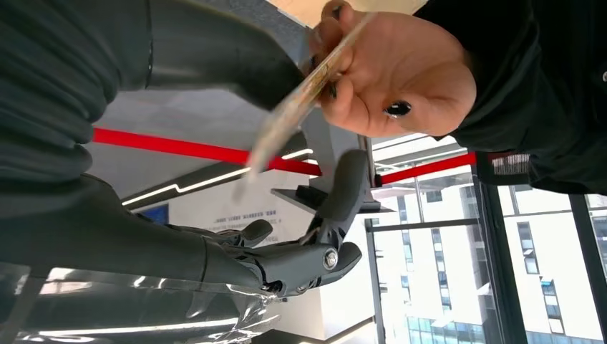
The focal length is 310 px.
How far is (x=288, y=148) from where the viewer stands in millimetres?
3624
